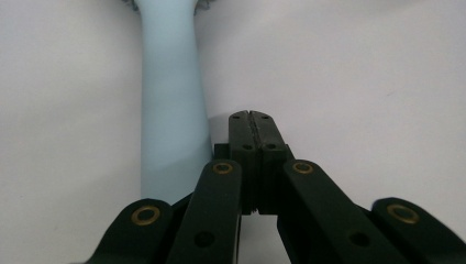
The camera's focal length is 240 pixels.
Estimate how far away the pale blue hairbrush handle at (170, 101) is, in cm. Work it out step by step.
True span ≈ 2.5 cm
Edges: (141, 102), (203, 100)
Span in the image = √((203 − 141)² + (102 − 100)²) = 62 px
Distance from the camera = focal length × true span ÷ span in the image = 240 × 2.5 ÷ 62 = 9.7 cm
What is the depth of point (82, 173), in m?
0.10
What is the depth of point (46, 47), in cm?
11.6
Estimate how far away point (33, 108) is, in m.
0.11
